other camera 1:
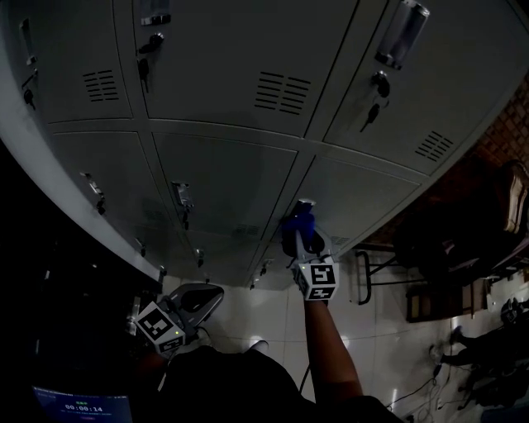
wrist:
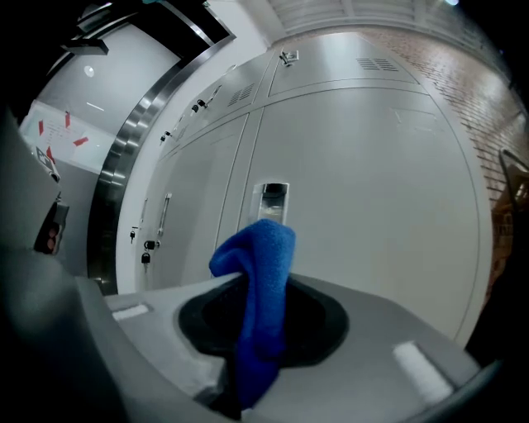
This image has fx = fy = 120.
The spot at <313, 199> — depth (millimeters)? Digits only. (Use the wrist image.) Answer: 116
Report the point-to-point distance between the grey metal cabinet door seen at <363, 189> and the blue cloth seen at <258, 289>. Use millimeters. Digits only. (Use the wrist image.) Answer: 123
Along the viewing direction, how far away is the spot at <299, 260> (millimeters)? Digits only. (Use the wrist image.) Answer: 111
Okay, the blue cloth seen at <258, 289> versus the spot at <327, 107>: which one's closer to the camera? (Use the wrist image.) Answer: blue cloth seen at <258, 289>
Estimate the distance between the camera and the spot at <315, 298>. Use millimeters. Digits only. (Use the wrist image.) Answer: 63
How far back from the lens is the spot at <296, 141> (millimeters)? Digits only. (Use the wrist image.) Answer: 137
